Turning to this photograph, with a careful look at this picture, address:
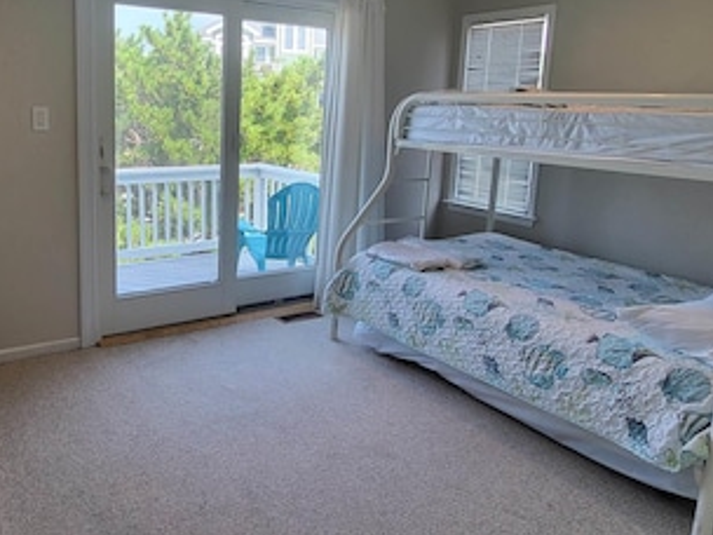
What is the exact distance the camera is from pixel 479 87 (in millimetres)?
4353

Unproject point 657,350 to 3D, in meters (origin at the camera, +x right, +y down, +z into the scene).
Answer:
(1.00, 0.26, 2.40)

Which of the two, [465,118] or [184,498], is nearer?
[184,498]

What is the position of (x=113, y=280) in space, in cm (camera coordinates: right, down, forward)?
(-136, 7, 316)

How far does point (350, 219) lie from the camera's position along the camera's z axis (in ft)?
13.2

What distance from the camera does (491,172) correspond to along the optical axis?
4.16m

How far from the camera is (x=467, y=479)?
2413 mm

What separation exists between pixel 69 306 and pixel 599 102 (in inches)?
104

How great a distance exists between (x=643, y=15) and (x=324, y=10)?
177 cm

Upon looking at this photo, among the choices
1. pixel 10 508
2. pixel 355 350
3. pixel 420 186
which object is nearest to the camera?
pixel 10 508

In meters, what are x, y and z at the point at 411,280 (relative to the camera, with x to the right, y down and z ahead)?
(0.23, 0.04, 3.05)

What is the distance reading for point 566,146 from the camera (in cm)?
273

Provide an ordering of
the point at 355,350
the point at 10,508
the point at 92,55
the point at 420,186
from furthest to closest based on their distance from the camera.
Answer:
the point at 420,186
the point at 355,350
the point at 92,55
the point at 10,508

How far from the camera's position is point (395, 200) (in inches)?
172

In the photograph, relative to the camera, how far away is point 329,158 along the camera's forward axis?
3.83m

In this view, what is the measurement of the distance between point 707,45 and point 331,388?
2.60 meters

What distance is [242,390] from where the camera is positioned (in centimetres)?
283

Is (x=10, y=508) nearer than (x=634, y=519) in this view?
Yes

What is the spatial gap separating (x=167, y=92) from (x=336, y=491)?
2156 millimetres

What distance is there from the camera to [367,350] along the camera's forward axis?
3412 millimetres

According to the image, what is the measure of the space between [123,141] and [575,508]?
2.54 metres

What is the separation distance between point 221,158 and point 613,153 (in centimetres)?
199

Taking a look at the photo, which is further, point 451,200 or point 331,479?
point 451,200
